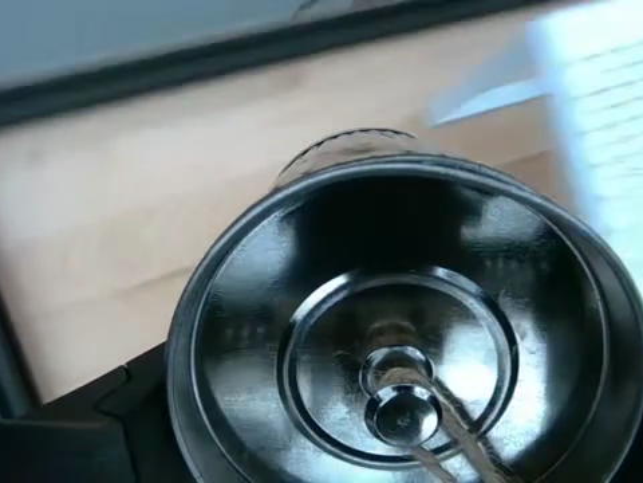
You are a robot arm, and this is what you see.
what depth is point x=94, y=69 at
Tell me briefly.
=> Roughly 26.7 centimeters.
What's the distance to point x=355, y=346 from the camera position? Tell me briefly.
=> Estimated at 6.9 centimeters.
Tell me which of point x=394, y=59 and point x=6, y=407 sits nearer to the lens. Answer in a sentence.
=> I'd say point x=6, y=407.
